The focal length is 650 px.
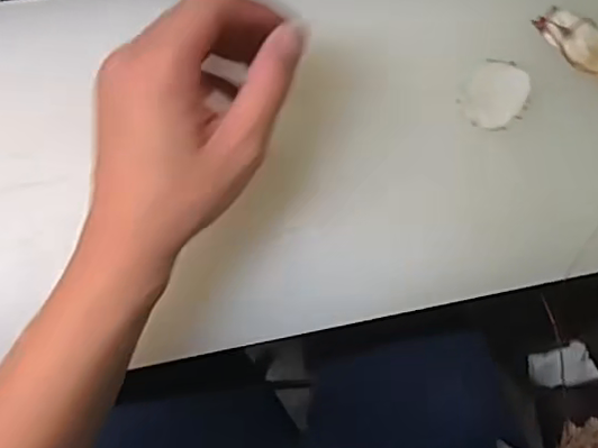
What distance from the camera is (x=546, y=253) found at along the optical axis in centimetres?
40.2

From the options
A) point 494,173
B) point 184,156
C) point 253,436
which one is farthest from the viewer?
point 253,436

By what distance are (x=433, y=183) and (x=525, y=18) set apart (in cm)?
12.8

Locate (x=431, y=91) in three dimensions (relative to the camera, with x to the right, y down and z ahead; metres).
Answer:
(0.089, -0.089, 0.420)

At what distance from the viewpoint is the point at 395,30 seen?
42.8cm

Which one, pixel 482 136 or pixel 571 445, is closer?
pixel 482 136

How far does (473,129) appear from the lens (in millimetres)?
411

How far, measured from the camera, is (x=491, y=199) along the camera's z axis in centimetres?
41.0

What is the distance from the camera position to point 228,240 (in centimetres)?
42.3

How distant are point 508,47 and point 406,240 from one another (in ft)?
0.482

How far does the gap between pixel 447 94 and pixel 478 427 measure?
0.279 metres

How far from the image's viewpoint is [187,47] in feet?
1.028

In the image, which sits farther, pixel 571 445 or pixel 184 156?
pixel 571 445

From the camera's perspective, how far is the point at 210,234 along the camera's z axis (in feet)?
1.384

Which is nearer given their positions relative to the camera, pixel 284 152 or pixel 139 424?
pixel 284 152

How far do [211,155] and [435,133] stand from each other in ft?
0.525

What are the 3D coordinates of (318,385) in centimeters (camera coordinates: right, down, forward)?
(2.4, 14.9, 63.0)

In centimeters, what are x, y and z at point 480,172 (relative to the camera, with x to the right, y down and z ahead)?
(12.0, -3.4, 41.1)

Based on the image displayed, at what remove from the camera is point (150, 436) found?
26.91 inches

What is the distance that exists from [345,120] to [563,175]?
0.149 m

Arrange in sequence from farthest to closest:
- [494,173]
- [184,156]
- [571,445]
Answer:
[571,445]
[494,173]
[184,156]

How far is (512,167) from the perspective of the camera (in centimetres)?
40.7

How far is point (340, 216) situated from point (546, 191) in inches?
5.39
